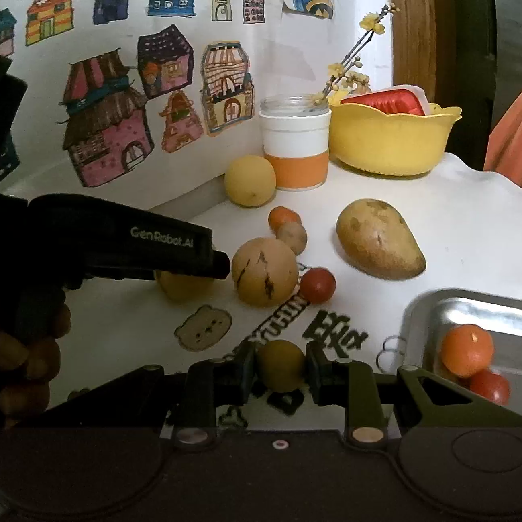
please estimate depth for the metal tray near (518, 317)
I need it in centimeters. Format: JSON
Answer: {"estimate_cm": 16.2}
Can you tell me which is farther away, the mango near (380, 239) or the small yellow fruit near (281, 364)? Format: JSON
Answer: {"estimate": "mango"}
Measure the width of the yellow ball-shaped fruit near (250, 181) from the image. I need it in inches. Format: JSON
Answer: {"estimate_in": 2.2}
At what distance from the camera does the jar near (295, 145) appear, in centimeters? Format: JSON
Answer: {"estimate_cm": 30.6}
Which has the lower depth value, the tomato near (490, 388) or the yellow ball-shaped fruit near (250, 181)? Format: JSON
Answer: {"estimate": "tomato"}
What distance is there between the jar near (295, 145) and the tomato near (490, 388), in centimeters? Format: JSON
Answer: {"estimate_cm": 28.9}
